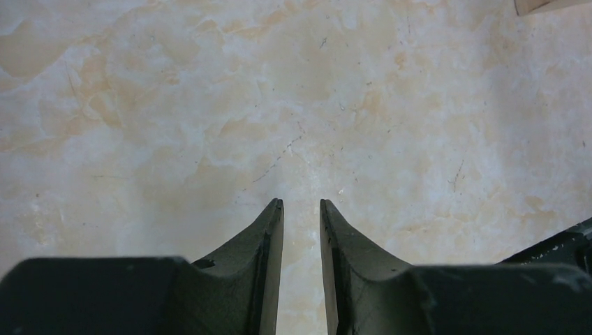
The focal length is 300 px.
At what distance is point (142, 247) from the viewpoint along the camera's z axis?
0.189 m

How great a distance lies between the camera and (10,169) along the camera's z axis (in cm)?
16.7

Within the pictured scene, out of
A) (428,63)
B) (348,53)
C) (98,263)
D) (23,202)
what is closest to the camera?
(98,263)

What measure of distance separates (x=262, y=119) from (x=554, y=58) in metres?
0.339

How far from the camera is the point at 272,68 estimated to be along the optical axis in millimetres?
220

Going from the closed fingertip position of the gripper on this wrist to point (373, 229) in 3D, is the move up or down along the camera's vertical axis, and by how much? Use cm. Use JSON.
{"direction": "down", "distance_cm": 3.2}

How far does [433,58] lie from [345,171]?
0.445ft

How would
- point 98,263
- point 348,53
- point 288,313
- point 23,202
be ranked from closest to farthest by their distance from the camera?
point 98,263, point 23,202, point 288,313, point 348,53

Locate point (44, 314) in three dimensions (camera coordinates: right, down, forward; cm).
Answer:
(-2.6, 1.5, 3.0)

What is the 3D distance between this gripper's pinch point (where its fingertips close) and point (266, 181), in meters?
0.073

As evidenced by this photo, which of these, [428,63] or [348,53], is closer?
[348,53]

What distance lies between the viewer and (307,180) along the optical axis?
0.228 meters

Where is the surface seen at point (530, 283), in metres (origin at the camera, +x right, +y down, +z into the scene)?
(0.025, 0.012, 0.032)

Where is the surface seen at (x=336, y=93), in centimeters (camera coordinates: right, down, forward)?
(2.8, -5.8, 23.8)

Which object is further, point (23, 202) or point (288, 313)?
point (288, 313)

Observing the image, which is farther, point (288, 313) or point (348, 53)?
point (348, 53)

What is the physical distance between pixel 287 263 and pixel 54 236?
145 millimetres

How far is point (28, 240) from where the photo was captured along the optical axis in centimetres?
17.0

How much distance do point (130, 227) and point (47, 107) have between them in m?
0.084

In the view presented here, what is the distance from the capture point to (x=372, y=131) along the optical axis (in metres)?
0.248

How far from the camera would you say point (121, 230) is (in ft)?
0.609

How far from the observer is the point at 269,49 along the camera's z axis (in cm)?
21.9

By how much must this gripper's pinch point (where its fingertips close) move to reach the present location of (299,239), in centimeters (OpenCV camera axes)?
(-0.1, 3.4, 7.6)

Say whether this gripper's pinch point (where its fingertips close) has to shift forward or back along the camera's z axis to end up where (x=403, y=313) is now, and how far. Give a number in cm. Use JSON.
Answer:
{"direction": "back", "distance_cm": 10.9}

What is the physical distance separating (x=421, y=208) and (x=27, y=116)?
28.6 cm

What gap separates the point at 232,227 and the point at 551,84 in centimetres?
36.8

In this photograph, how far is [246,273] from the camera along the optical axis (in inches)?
2.55
